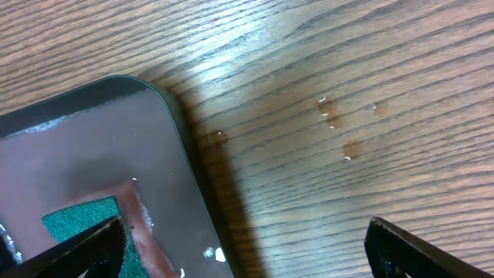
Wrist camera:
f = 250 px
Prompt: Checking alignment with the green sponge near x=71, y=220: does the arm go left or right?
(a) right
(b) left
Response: b

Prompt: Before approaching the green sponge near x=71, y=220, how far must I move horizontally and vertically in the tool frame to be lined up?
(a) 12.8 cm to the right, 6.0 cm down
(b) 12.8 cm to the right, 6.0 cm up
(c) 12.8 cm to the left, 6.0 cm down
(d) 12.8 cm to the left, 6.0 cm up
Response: c

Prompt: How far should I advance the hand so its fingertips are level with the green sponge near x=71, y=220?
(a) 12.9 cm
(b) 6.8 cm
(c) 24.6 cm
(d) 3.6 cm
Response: b

